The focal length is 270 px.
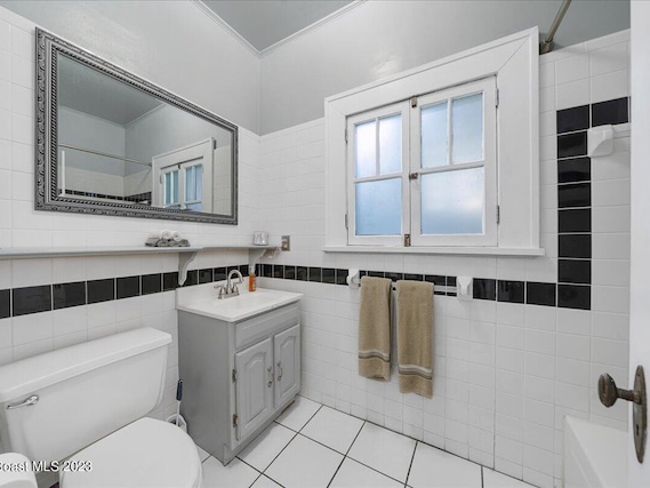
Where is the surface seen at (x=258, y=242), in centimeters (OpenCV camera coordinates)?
(-50, -1, 199)

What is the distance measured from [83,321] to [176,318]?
17.5 inches

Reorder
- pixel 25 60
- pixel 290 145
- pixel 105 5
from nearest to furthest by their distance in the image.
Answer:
pixel 25 60 < pixel 105 5 < pixel 290 145

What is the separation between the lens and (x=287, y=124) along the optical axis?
203 centimetres

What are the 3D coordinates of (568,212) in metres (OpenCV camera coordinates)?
(1.08, -0.14, 1.25)

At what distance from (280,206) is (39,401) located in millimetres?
1578

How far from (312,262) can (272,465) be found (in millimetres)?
1172

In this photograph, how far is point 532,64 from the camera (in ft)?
4.23

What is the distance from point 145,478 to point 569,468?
168 cm

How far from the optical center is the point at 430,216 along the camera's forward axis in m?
1.57

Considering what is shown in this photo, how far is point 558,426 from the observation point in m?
1.29

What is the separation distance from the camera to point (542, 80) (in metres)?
1.29

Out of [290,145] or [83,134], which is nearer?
[83,134]

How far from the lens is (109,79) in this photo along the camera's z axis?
50.2 inches

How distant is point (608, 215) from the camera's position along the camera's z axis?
3.88ft

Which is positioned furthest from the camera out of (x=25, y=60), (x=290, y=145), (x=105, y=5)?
(x=290, y=145)

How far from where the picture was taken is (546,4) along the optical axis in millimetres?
1302

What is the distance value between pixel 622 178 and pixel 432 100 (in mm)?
900

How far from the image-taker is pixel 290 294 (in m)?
1.89

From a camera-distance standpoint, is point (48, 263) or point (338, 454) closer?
point (48, 263)

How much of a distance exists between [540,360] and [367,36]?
81.0 inches

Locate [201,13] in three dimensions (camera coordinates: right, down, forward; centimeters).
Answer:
(-82, -151, 173)

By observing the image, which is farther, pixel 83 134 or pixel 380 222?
pixel 380 222
